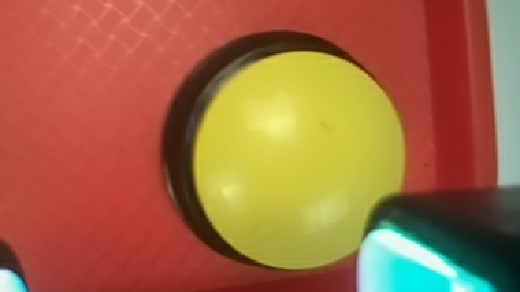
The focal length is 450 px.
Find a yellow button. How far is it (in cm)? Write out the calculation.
Location: (299, 140)
Edge pixels: (231, 247), (359, 67)
Apparent size = √((359 − 231)² + (247 − 67)²) = 221 px
Physical size ≈ 7.0 cm
Depth = focal length × physical size / apparent size = 450 × 7.0 / 221 = 14.3 cm
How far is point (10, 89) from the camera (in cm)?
16.2
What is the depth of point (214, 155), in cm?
13.8
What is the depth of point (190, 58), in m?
0.17
